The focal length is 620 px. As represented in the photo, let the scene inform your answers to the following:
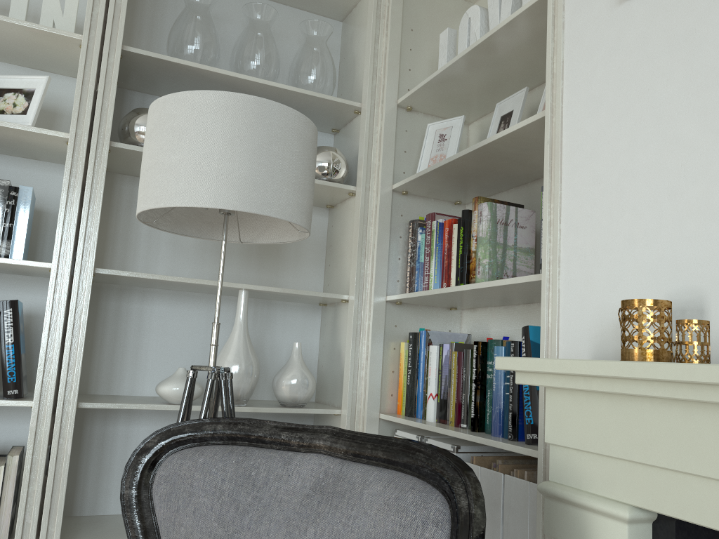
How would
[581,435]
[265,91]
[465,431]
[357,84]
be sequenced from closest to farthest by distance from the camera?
1. [581,435]
2. [465,431]
3. [265,91]
4. [357,84]

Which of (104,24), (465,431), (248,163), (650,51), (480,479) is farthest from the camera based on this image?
(104,24)

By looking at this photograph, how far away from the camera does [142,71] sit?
7.15 feet

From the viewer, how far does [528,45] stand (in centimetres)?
184

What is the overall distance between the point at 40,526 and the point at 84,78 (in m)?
1.35

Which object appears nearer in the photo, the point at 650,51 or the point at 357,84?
the point at 650,51

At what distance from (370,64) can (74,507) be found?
6.21 feet

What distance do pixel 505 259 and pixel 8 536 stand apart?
1.63 metres

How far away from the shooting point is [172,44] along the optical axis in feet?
7.36

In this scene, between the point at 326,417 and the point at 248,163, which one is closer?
the point at 248,163

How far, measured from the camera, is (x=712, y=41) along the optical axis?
107cm

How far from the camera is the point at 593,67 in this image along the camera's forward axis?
1330 millimetres

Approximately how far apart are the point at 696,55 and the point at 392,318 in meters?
1.35

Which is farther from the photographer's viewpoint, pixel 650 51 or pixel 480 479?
pixel 480 479

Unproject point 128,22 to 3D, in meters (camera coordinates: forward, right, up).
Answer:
(2.37, -0.88, 0.94)

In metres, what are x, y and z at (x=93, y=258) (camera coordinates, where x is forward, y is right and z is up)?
(1.87, -0.80, 0.03)

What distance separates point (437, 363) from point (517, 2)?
1124 millimetres

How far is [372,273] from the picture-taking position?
7.34 ft

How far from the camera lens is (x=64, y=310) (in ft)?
6.00

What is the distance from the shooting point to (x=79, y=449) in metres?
2.14

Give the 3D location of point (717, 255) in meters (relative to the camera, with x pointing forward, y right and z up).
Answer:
(1.02, 0.59, 0.02)

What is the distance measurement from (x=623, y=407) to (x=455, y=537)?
32cm

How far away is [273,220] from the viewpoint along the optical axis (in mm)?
1767
